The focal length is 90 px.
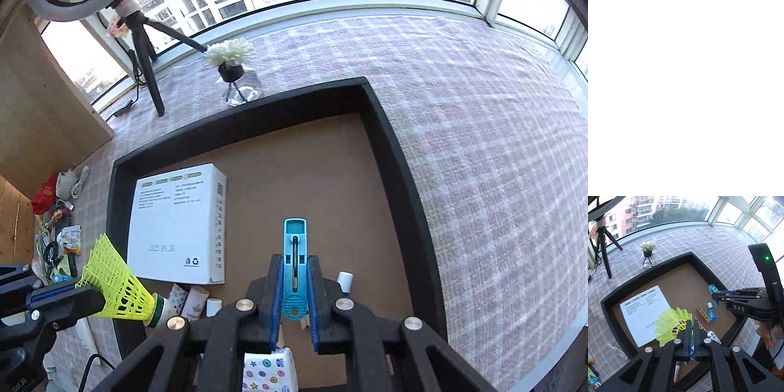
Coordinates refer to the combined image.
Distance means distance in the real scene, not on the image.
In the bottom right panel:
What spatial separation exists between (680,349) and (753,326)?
0.400 metres

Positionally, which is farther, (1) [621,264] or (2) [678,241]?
(2) [678,241]

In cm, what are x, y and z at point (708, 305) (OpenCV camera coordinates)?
(7.2, 3.8, 29.7)

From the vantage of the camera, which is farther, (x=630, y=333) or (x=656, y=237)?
(x=656, y=237)

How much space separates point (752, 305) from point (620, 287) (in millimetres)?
289

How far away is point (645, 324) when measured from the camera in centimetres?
19.0

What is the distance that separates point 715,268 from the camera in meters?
0.391

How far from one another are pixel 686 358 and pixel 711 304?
9.40 inches

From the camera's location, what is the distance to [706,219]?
1.939ft

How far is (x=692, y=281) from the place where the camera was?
1.053 ft

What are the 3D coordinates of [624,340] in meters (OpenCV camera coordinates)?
(-0.151, 0.108, 0.167)

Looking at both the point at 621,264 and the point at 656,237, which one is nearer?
the point at 621,264

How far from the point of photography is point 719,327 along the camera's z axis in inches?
10.83

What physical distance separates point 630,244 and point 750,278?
669mm

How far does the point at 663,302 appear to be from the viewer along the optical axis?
225 mm

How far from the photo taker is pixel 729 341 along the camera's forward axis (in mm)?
222

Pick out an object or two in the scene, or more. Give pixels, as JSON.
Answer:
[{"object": "yellow shuttlecock", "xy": [670, 324]}]

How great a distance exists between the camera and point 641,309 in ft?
0.663
